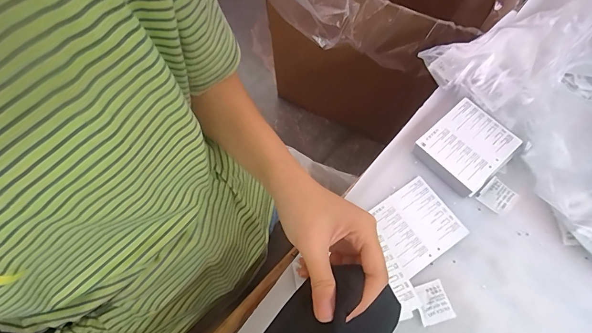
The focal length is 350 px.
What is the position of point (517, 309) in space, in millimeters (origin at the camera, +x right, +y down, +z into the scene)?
(249, 161, 395)

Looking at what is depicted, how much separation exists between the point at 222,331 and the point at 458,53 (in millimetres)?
473

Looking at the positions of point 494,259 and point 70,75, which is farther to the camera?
point 494,259

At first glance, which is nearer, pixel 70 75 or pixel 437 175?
pixel 70 75

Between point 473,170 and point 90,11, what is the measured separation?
0.42m

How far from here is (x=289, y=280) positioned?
404mm

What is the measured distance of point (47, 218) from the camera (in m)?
0.24

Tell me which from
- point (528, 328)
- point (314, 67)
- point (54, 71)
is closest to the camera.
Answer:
point (54, 71)

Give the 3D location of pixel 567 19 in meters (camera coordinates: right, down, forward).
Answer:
(0.373, -0.202, 0.484)

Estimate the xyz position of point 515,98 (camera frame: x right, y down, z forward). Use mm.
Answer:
(262, -82, 421)

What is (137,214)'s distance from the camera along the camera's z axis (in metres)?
0.29

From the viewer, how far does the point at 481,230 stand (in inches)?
16.85

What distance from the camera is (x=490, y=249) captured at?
41.9 cm

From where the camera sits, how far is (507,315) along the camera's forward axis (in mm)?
393

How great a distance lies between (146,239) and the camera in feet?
1.03

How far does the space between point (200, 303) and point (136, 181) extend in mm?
206

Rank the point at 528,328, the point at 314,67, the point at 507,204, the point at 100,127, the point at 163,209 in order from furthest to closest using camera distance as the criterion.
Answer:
the point at 314,67 > the point at 507,204 > the point at 528,328 > the point at 163,209 > the point at 100,127

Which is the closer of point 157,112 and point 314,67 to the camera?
point 157,112

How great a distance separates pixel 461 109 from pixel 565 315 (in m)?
0.27

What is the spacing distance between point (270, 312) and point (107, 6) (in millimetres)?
330

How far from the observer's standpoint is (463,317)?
0.39 metres

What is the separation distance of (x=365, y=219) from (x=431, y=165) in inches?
8.65

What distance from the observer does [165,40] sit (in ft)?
0.89
